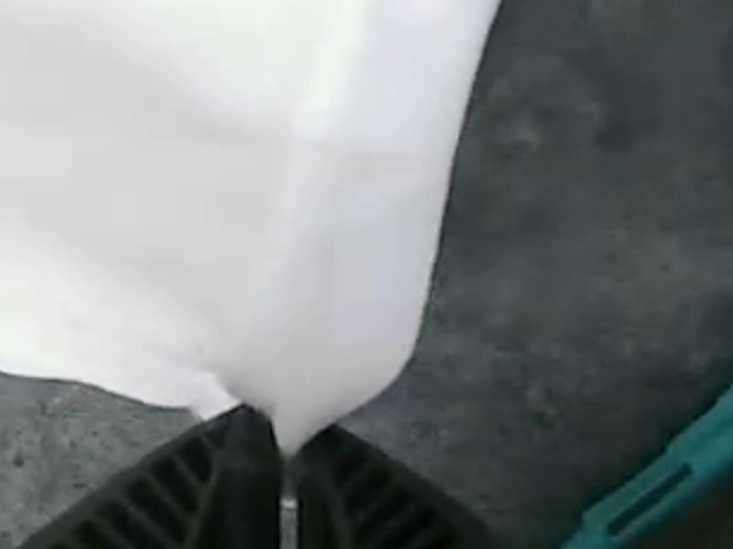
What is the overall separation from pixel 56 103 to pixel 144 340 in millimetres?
39

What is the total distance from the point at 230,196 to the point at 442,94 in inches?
1.31

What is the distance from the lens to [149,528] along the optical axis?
0.106 m

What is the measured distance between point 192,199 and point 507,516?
80 millimetres

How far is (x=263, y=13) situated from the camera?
136 mm

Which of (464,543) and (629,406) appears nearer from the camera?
(464,543)

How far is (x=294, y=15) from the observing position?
0.136m

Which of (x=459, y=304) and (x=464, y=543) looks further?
(x=459, y=304)

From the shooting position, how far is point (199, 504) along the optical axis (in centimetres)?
11.1

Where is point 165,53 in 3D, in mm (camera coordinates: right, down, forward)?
(-26, -29, 140)

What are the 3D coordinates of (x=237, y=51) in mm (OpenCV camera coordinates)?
(-17, -29, 139)

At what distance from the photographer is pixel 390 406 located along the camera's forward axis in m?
0.177

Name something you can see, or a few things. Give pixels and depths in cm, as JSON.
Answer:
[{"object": "white shirt", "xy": [51, 3], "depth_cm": 13.8}]

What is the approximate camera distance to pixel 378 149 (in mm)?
143

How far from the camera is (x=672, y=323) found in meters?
0.164

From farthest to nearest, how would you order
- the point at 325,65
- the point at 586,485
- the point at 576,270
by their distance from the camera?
the point at 586,485 → the point at 576,270 → the point at 325,65

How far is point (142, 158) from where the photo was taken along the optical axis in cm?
14.9
